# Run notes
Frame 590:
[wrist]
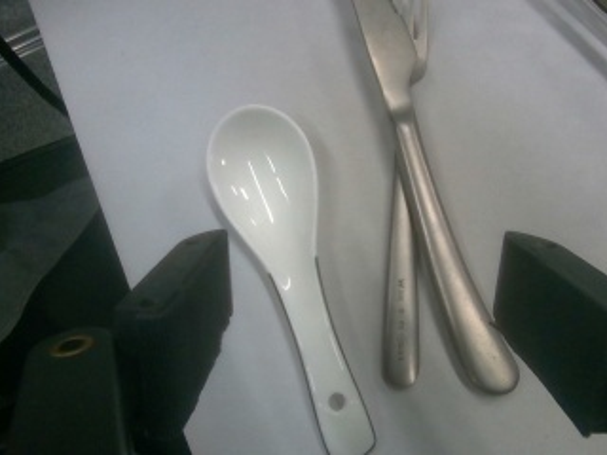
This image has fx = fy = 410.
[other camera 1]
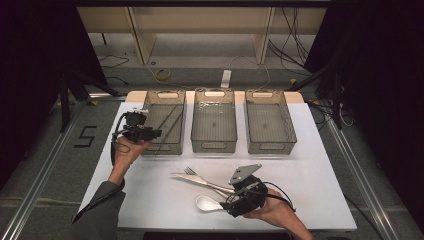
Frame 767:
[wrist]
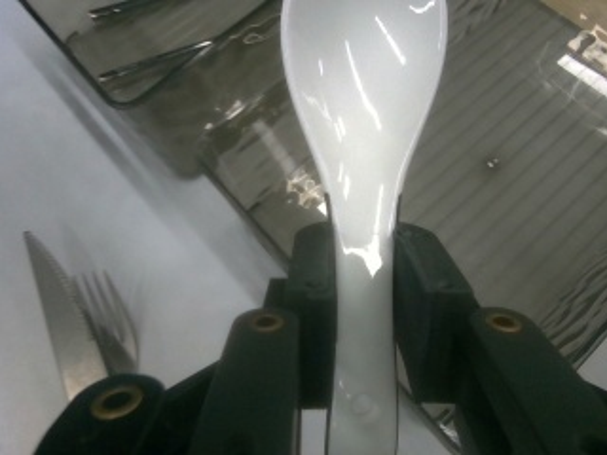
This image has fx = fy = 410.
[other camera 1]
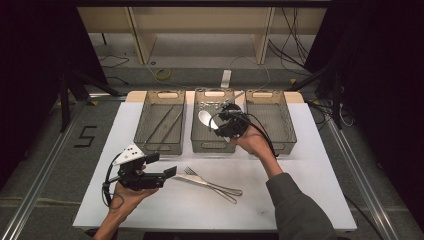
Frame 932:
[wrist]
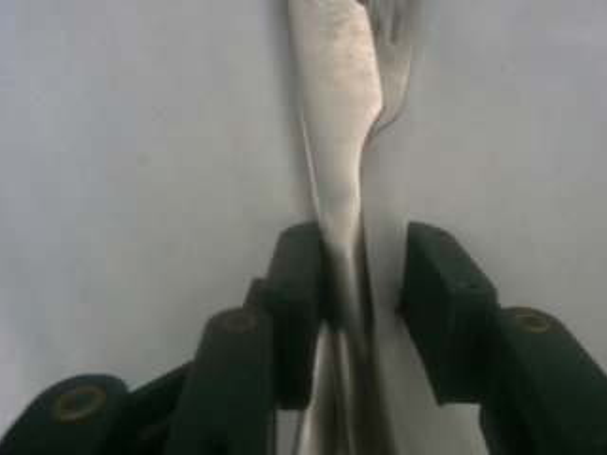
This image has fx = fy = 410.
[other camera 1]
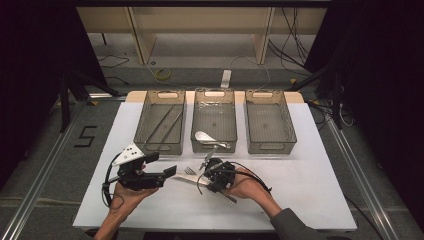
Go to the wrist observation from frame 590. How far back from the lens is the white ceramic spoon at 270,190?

Approximately 164 mm.

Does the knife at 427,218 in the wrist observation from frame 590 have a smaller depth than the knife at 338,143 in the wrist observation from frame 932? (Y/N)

N.

